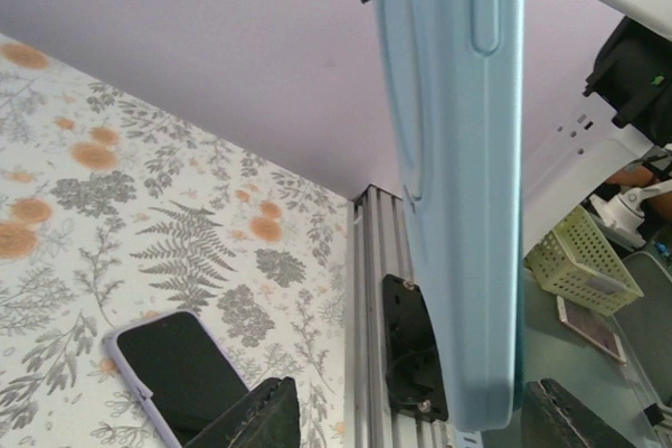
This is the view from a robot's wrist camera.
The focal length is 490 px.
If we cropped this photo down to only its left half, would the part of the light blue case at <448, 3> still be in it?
no
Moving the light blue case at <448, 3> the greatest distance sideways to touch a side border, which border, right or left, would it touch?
left
